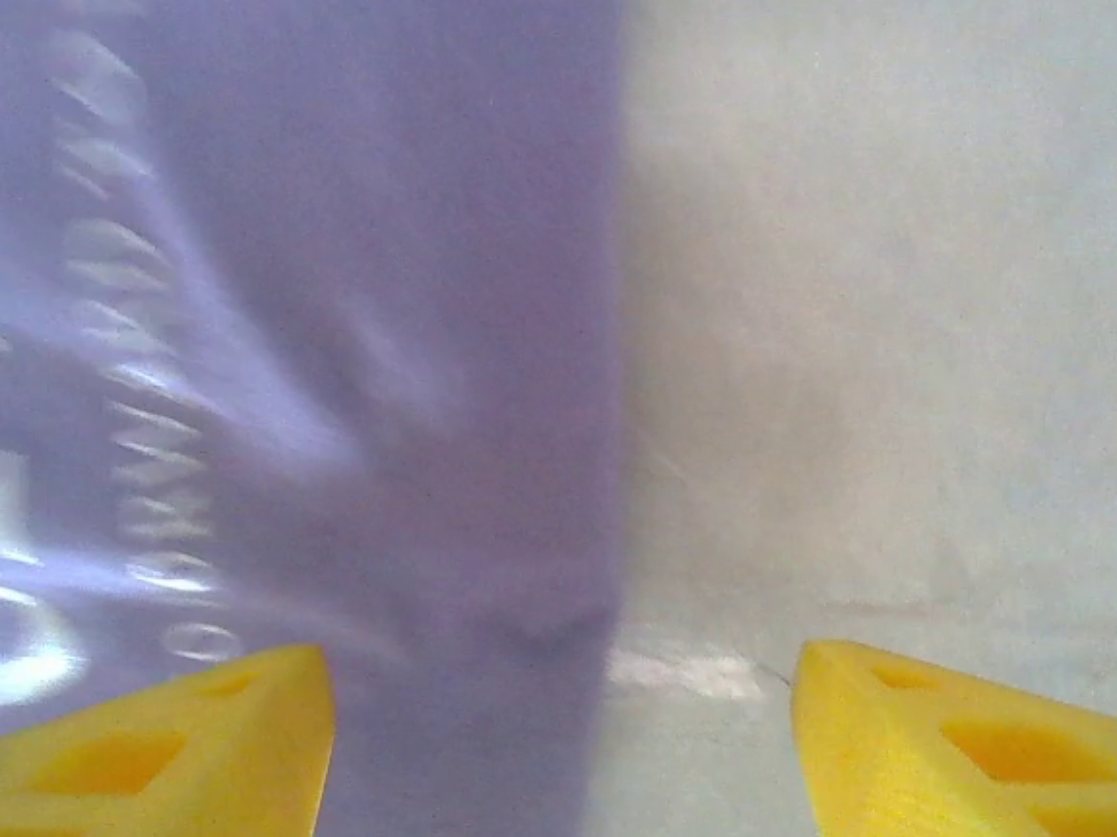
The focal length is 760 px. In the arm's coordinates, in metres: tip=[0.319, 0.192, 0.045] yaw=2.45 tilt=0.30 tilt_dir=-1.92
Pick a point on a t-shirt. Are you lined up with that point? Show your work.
T-shirt: at (322, 314)
Where the gripper would land: (581, 562)
Error right in the image ~ -0.041 m
Error up in the image ~ 0.042 m
Image right, in the arm's axes = (cos(yaw), sin(yaw)) = (cos(2.45), sin(2.45)) = (-0.770, 0.638)
Image up, in the arm's axes = (-sin(yaw), cos(yaw)) = (-0.638, -0.770)
Move = error right * image right + error up * image up = -0.041 * (-0.770, 0.638) + 0.042 * (-0.638, -0.770) = (0.005, -0.058) m
New position = tip + move = (0.319, 0.192) + (0.005, -0.058) = (0.324, 0.134) m
Distance to move = sqrt(0.005**2 + (-0.058)**2) = 0.058 m
Lined up (within 0.02 m)? 0.058 >= 0.02, so no
